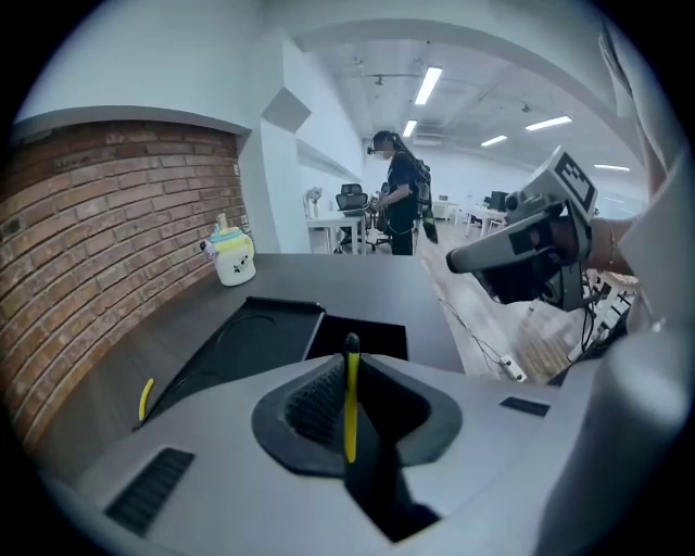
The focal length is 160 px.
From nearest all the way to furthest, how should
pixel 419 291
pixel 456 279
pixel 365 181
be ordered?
pixel 419 291, pixel 456 279, pixel 365 181

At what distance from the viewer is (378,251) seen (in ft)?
9.626

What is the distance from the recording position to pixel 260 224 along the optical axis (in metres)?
0.912

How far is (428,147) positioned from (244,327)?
6308mm

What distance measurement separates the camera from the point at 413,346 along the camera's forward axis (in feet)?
0.794

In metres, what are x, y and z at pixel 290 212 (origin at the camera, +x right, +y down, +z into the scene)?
(-0.398, -0.442, 1.047)

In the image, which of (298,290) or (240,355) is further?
(298,290)

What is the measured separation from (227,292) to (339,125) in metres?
3.102

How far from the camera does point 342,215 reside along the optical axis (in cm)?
179.4

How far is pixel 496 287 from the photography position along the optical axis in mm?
139

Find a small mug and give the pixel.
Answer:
(229, 258)

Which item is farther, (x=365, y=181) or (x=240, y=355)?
(x=365, y=181)

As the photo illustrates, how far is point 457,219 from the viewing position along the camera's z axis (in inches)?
183.72

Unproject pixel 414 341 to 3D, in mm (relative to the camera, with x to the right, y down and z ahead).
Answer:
(110, 109, 251)

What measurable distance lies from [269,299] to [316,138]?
1959 mm

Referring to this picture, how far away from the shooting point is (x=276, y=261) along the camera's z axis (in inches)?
23.92

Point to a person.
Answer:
[401, 206]

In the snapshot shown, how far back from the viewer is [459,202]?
4.510m

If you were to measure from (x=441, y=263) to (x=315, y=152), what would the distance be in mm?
2251
